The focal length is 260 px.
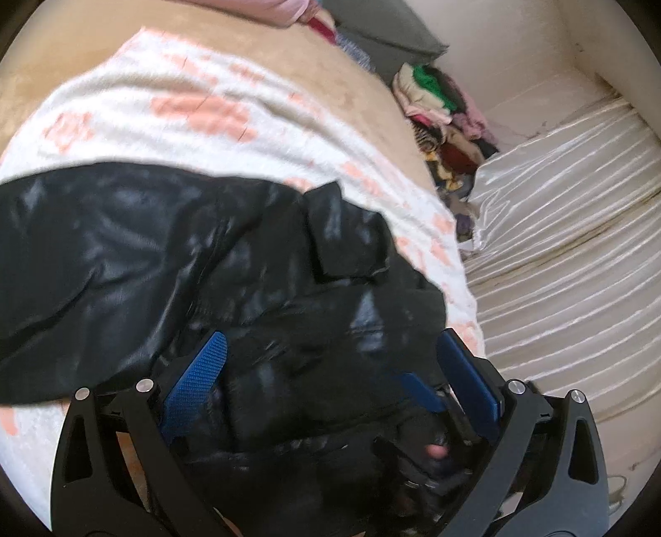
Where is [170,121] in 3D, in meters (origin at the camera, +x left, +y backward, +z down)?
(0.180, -0.213, -0.164)

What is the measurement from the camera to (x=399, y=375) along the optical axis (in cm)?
29.5

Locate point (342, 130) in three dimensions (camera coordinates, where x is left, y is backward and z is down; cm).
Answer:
(-2.7, -51.8, -30.9)

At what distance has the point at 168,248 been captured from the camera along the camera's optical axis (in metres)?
0.16

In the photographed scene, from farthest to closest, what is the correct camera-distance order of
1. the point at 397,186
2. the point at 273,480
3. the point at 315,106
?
the point at 397,186, the point at 315,106, the point at 273,480

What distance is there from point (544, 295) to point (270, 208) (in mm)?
1830

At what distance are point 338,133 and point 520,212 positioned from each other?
1.79 m

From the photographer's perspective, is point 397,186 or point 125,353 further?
point 397,186

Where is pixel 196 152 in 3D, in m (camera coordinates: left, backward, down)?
(0.146, -0.230, -0.125)

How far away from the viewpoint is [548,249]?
1.29 meters

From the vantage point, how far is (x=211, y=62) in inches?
11.14

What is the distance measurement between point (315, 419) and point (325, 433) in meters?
0.02

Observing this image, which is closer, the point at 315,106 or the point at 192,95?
the point at 192,95

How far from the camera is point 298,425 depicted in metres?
0.20

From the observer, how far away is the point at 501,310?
4.951 ft

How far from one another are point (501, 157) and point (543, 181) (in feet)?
1.33

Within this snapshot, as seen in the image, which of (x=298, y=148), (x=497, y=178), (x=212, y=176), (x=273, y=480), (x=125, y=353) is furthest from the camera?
(x=497, y=178)

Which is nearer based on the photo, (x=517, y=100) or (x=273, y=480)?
(x=273, y=480)

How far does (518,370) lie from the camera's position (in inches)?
50.76

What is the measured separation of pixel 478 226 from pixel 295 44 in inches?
65.07

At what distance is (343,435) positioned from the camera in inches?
8.68

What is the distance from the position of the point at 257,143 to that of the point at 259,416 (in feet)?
1.03

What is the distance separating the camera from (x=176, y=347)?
144 mm
